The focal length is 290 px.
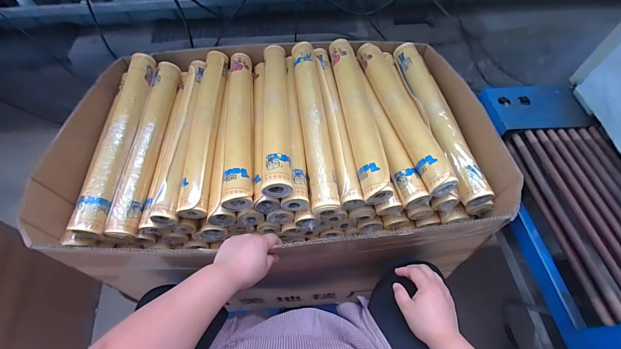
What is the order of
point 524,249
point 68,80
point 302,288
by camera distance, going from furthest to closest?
1. point 68,80
2. point 302,288
3. point 524,249

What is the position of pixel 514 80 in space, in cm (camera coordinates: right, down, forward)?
(117.7, -54.1, 165.7)

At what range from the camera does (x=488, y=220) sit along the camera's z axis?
56.7 centimetres

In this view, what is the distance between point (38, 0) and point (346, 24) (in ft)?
4.54

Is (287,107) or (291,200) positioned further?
(287,107)

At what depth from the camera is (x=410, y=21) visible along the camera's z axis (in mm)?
1417

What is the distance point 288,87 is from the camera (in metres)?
0.80

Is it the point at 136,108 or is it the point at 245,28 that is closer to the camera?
the point at 136,108

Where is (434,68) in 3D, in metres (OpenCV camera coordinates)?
(0.372, -0.319, 0.866)

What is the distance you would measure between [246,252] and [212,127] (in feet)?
1.29

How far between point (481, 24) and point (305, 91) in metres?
1.24

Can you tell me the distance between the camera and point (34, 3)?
1248 millimetres

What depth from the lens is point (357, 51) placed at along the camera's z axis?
86.8 cm

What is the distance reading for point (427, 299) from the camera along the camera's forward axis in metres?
0.46

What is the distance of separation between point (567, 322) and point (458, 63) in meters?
1.41

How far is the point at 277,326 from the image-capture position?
59.0 centimetres

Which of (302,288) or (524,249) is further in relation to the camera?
(302,288)

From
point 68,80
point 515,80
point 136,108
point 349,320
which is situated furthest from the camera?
point 515,80

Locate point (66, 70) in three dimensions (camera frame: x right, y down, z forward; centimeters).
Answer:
(-109.2, -46.6, 128.8)

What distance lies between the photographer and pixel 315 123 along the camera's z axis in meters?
0.71

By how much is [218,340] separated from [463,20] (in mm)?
1691

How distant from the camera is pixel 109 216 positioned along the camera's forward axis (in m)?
0.64

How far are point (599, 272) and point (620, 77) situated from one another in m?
0.42
